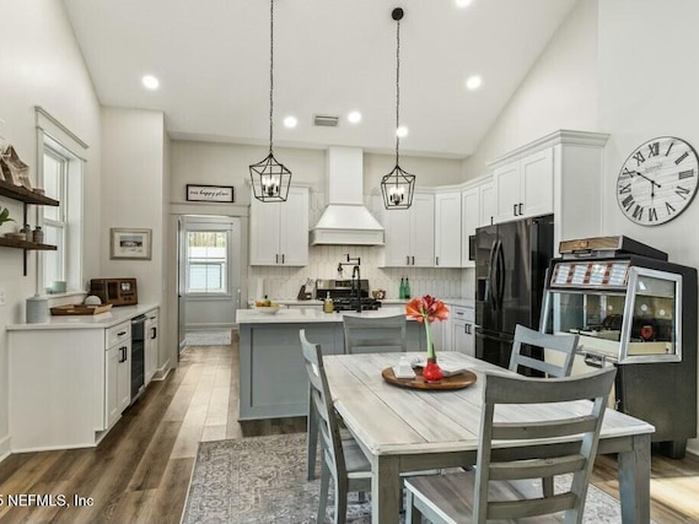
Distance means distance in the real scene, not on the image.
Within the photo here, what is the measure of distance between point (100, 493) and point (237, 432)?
119 centimetres

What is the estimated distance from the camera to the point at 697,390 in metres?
3.35

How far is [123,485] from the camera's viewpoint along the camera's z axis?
2834 mm

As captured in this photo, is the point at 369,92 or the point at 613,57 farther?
the point at 369,92

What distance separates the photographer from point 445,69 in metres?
5.53

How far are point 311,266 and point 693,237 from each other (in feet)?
15.0

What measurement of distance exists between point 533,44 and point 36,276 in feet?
18.3

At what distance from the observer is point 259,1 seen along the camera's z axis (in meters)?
4.53

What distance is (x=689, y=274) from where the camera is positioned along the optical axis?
3288 millimetres

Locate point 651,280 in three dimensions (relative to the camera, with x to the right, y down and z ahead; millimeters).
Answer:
(2125, 129, 3251)

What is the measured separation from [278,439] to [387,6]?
4278 millimetres

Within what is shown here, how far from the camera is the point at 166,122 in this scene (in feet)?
19.1

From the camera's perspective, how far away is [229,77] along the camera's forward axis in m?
5.35

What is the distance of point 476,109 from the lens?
6.21 m

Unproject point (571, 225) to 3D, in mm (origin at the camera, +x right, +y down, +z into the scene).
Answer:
(1978, -328, 4112)

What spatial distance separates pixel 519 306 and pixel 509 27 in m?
3.06

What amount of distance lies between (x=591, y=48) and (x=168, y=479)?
17.2 ft

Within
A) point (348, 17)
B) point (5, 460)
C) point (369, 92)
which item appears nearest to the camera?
point (5, 460)

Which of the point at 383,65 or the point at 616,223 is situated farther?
the point at 383,65

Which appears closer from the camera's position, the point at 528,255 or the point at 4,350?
the point at 4,350

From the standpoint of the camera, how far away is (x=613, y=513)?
2.54 metres

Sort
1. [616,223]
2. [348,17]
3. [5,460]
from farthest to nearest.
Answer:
[348,17]
[616,223]
[5,460]

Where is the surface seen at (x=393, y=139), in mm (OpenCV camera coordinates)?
(630, -1749, 6579)
